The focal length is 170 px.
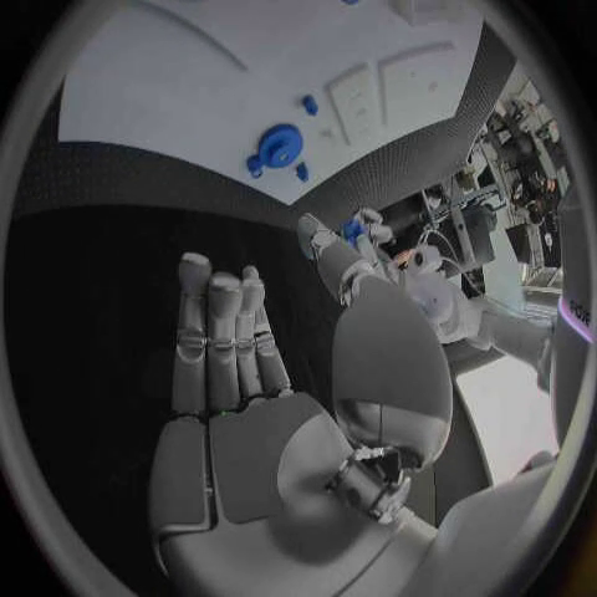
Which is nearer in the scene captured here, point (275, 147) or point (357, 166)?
point (275, 147)

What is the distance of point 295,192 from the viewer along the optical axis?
12.51 inches

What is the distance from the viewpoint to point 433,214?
90.0 centimetres

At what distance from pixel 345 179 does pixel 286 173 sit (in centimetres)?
15.9

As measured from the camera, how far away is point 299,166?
0.787 feet

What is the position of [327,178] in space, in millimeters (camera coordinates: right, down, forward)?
(70, -197, 308)

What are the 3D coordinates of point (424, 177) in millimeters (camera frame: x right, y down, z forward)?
(431, -318, 396)

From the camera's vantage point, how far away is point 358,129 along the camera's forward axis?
0.190 meters

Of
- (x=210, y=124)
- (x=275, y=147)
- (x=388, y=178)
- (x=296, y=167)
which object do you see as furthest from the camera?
(x=388, y=178)

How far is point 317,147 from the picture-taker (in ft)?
0.710

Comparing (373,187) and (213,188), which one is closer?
(213,188)

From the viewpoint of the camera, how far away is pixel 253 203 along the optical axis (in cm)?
30.5

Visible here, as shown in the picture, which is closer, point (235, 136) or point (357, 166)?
point (235, 136)

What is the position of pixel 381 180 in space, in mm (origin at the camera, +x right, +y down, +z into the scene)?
(238, -255, 378)

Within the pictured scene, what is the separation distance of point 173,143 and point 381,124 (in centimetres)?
28.2

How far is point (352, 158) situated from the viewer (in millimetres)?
263

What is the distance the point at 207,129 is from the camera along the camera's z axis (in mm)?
129

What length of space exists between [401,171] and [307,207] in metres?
0.268

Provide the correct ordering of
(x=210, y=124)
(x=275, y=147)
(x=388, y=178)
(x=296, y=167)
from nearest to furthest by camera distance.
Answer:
(x=210, y=124) → (x=275, y=147) → (x=296, y=167) → (x=388, y=178)

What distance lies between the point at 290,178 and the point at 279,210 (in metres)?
0.111

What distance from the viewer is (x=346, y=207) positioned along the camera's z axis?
0.489 meters

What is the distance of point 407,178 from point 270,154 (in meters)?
0.453

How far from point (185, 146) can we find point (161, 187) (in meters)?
0.067
